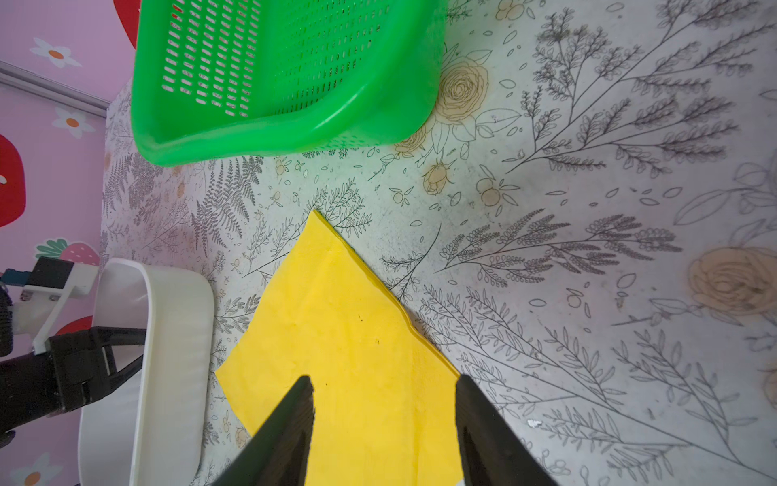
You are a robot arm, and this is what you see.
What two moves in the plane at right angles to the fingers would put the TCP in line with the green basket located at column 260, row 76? Left: 0.124 meters, up: 0.099 meters.
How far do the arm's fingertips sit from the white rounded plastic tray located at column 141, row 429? 0.281 meters.
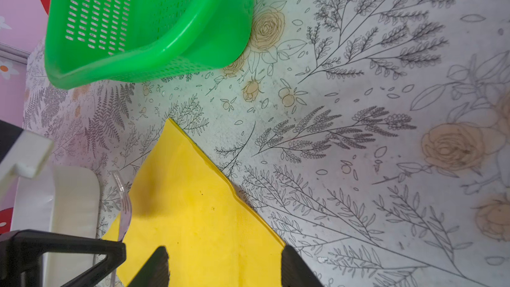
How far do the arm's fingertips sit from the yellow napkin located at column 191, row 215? 0.135 meters.
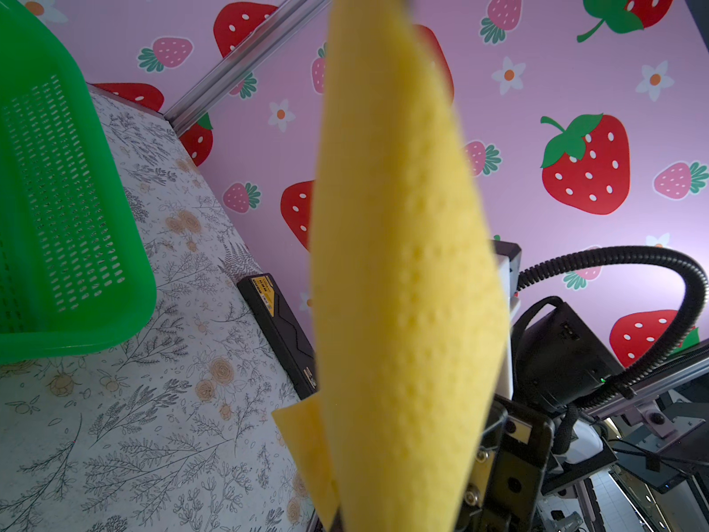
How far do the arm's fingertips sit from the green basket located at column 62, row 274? 0.366 meters.
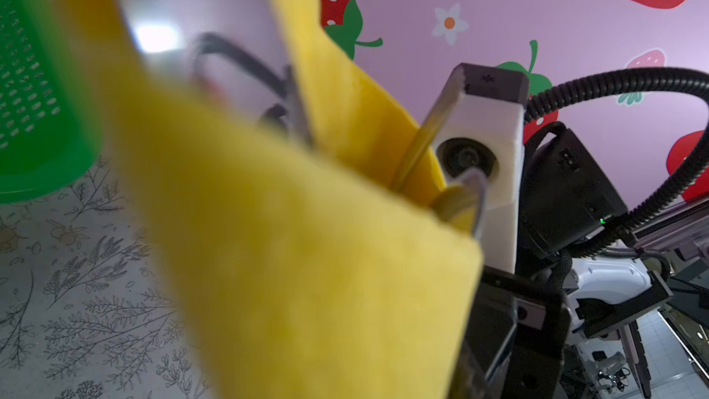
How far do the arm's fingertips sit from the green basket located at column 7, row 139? 0.349 meters.
